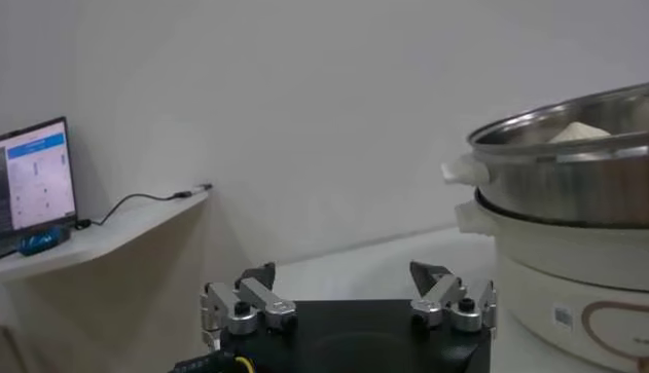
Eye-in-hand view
Of the steamer at column 570, row 181 and the lit screen at column 35, row 176, the one sitting further away is the lit screen.
distance from the steamer at column 570, row 181 to the lit screen at column 35, row 176 is roughly 975 millimetres
The estimated depth of point column 375, row 43 from the camera is 654 millimetres.
